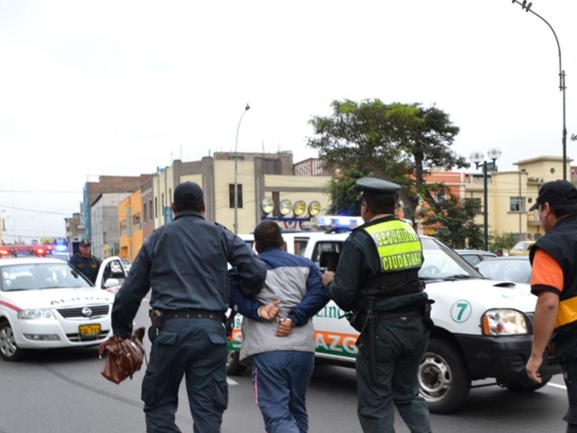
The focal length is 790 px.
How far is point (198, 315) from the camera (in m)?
4.797
